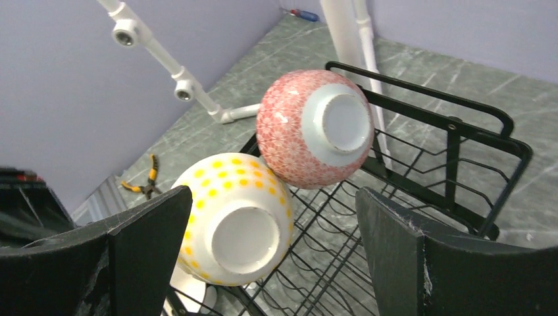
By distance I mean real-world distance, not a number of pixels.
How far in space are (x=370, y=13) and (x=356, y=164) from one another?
0.53m

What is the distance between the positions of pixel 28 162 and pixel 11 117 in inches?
4.43

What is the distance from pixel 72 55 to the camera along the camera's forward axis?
60.6 centimetres

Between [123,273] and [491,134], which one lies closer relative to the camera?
[123,273]

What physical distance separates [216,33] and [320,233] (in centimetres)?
61.0

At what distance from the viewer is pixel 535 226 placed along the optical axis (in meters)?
0.37

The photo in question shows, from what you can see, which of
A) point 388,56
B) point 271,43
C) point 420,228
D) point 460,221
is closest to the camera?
point 420,228

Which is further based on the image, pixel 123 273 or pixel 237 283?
pixel 237 283

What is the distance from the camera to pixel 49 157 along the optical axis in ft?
2.16

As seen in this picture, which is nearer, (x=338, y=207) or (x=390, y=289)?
(x=390, y=289)

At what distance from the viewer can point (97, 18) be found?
0.60 m

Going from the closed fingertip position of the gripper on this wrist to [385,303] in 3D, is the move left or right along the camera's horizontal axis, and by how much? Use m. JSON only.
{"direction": "right", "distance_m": 0.044}

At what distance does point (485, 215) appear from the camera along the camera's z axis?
1.320 ft

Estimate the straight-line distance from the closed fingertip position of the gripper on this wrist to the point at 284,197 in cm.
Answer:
9.5

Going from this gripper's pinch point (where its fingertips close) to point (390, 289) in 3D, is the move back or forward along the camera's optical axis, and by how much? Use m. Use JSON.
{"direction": "back", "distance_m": 0.048}

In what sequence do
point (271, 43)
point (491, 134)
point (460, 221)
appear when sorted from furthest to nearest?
point (271, 43)
point (460, 221)
point (491, 134)

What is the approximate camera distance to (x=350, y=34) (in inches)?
10.21

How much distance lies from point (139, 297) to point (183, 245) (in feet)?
0.40

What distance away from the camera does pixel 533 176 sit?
40.4cm

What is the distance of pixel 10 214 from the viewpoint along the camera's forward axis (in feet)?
0.77

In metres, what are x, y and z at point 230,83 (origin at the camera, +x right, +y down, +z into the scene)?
(-0.150, -0.204, 0.801)

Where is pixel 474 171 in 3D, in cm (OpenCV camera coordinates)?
(29.4, 2.3, 43.9)

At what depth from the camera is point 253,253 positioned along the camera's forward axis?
0.717 feet

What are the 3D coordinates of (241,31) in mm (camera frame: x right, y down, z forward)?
(-123, -363, 830)

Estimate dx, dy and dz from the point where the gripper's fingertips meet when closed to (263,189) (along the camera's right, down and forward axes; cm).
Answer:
(-1.1, 0.7, 7.8)

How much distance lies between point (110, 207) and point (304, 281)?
1.807 ft

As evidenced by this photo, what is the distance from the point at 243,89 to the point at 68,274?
0.73 m
